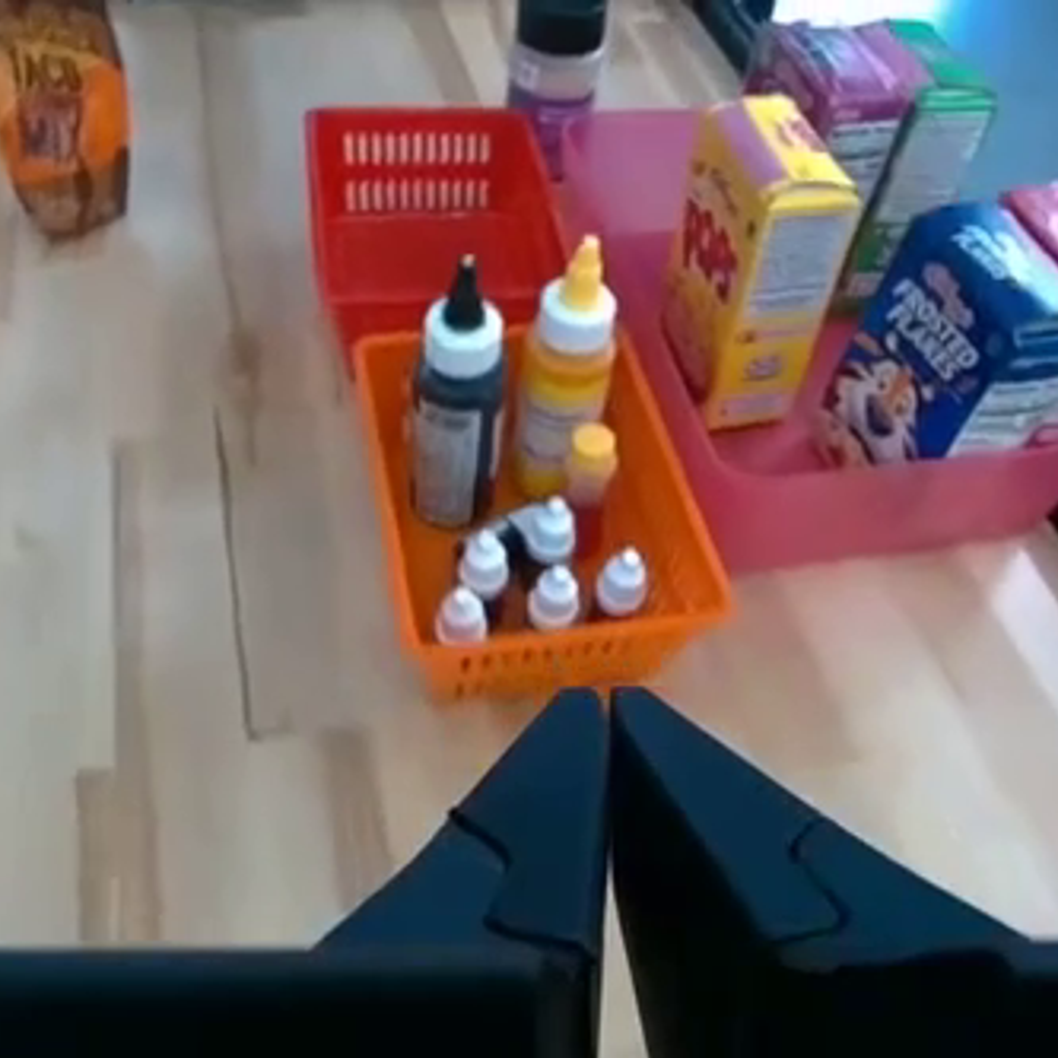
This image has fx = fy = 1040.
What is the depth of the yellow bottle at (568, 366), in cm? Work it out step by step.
Physical size ≈ 3.1 cm
Edges: (527, 359), (608, 374)
Size in pixels = √((608 - 527)² + (374 - 359)²) = 82 px
Depth = focal length · physical size / size in pixels = 1040 · 3.1 / 82 = 39.3 cm
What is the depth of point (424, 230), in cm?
54.8
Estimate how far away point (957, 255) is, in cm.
36.9
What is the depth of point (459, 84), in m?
0.645
